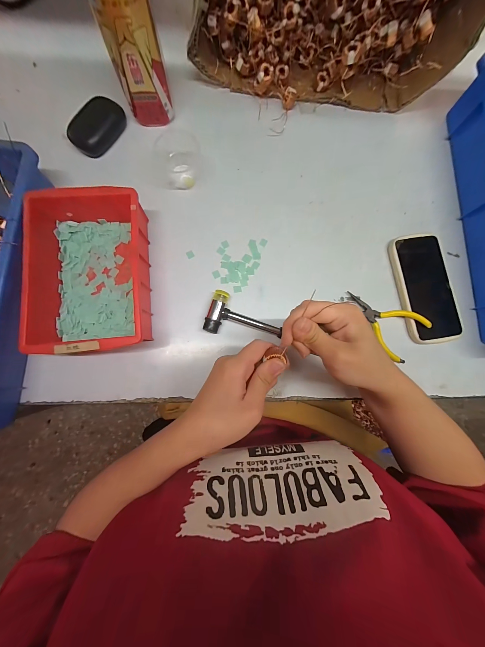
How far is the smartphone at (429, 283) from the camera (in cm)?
34.8
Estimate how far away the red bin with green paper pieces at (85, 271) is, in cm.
29.4
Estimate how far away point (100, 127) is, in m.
0.335
